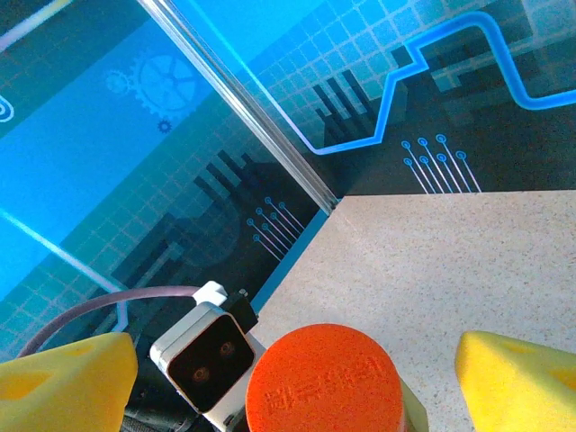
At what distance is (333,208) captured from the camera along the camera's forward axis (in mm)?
970

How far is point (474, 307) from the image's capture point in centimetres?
47.5

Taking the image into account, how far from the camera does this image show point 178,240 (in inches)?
31.09

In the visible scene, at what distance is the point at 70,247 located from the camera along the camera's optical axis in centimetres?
68.2

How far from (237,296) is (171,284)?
632 millimetres

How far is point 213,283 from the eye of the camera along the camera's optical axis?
0.227 metres

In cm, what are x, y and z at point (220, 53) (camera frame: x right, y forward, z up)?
(-15.4, 77.9, 36.9)

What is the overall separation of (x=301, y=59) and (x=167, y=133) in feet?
1.098

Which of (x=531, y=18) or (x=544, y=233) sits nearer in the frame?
(x=531, y=18)

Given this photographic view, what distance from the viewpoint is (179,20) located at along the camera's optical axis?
2.480ft

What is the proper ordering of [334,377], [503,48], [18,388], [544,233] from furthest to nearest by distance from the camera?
[544,233], [503,48], [334,377], [18,388]

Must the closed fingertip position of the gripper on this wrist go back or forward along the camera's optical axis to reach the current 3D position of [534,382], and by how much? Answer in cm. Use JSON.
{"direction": "back", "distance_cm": 2.8}

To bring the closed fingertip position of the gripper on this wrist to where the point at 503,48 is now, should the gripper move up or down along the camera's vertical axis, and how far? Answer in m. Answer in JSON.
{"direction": "up", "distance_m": 0.240}

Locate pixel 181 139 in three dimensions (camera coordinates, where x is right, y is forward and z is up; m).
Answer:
(-0.242, 0.789, 0.181)

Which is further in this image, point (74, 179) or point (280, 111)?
point (280, 111)

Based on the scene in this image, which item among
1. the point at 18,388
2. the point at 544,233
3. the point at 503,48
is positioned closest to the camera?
the point at 18,388

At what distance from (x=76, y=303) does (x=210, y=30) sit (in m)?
0.621

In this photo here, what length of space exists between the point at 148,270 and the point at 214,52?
506 millimetres

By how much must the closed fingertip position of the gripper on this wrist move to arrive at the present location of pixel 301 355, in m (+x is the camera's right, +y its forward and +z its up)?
(0.003, 0.027, -0.012)

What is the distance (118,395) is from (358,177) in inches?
30.72

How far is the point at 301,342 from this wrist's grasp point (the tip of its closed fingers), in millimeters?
33

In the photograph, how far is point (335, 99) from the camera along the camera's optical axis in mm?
671

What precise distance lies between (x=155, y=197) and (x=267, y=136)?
1.001ft

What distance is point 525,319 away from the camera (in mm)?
421

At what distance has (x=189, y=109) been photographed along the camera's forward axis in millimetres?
797

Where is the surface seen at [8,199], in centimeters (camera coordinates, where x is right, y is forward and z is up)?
(-50.8, 63.1, 3.7)

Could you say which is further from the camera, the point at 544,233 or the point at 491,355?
the point at 544,233
